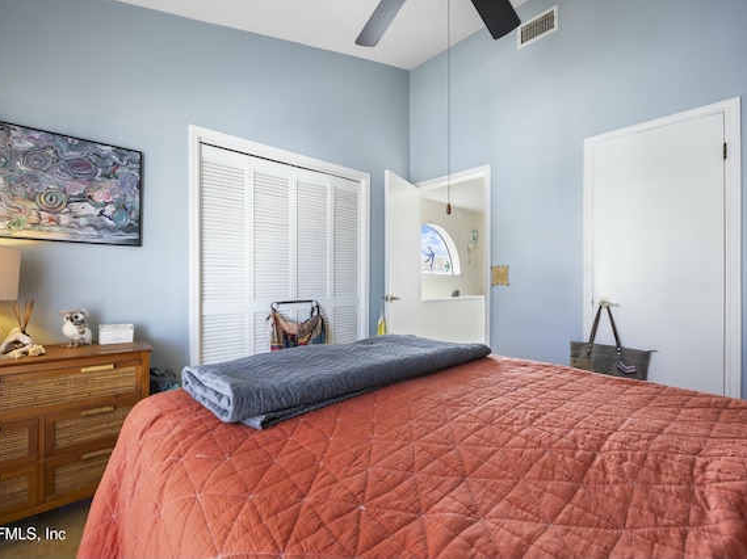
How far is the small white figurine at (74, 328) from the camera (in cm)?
190.6
